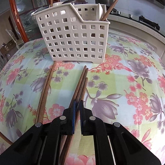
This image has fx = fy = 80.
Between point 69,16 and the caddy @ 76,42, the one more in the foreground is point 69,16.
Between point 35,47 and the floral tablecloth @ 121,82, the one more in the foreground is the floral tablecloth @ 121,82.
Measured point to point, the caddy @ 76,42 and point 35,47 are 27.0 centimeters apart.
